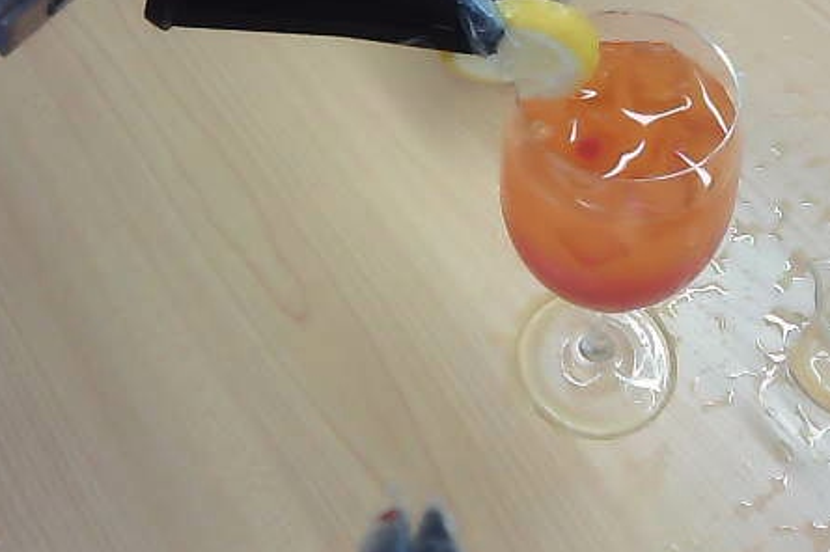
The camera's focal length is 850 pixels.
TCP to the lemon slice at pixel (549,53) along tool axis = 15 centimetres.
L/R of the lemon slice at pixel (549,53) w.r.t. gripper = Right.
